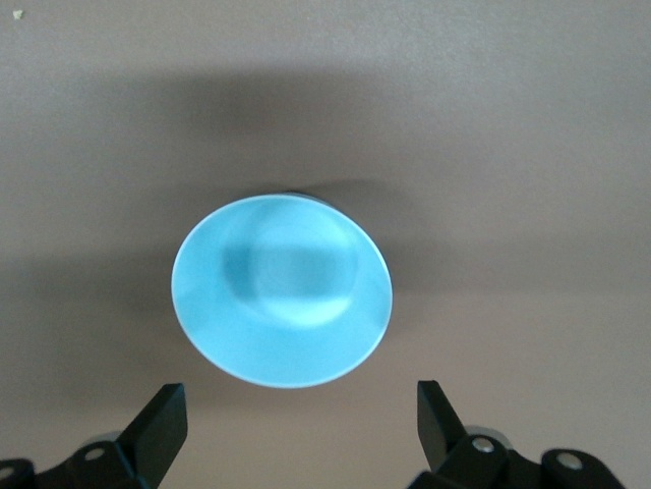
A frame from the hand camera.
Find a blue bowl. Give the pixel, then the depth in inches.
x=283, y=290, 10.1 in
